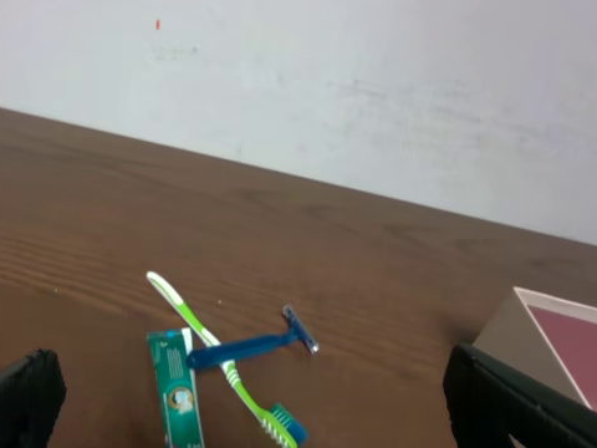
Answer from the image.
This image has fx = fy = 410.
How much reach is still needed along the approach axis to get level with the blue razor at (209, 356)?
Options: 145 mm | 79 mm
145 mm
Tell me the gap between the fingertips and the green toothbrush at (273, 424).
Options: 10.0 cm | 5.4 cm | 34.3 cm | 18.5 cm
18.5 cm
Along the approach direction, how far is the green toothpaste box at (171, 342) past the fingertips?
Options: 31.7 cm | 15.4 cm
15.4 cm
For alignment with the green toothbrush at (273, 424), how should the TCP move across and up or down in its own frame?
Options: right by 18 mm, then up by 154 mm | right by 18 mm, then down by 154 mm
right by 18 mm, then down by 154 mm
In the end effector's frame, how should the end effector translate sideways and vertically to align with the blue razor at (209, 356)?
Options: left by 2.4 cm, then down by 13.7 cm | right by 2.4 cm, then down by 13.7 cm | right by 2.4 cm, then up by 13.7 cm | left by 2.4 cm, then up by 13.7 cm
left by 2.4 cm, then down by 13.7 cm
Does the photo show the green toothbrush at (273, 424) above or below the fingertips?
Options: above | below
below
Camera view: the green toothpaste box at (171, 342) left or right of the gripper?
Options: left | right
left
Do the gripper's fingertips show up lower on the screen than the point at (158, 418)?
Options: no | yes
no
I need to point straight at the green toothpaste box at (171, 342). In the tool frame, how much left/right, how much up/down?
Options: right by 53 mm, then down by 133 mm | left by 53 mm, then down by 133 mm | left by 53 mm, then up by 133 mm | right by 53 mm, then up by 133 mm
left by 53 mm, then down by 133 mm
